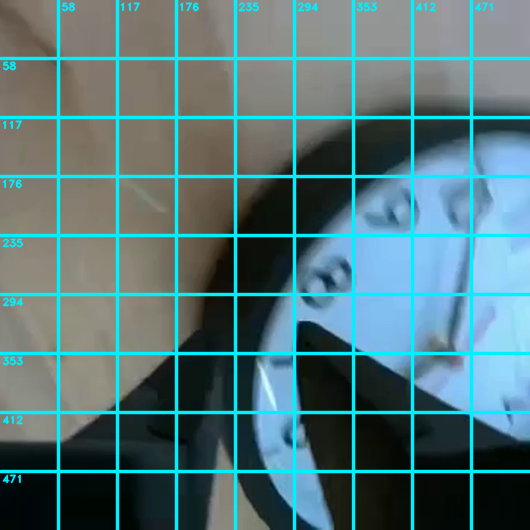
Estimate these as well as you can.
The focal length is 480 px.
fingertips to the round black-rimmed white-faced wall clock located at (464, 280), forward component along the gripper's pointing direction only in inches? 3.4 inches
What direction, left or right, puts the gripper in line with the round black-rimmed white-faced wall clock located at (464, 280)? Right
